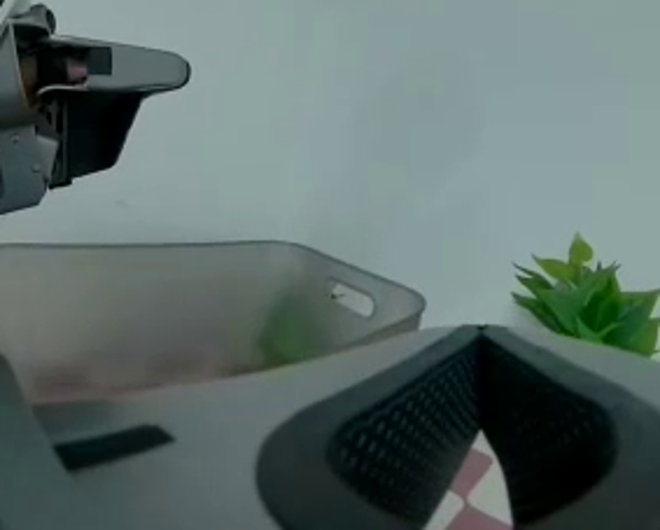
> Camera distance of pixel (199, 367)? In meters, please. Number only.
0.479
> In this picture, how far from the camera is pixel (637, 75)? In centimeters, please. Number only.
28.6
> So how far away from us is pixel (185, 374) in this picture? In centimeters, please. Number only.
46.9
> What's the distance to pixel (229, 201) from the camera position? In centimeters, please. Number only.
88.4
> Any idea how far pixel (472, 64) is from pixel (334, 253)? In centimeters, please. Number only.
49.4
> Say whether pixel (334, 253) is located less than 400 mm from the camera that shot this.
Nope
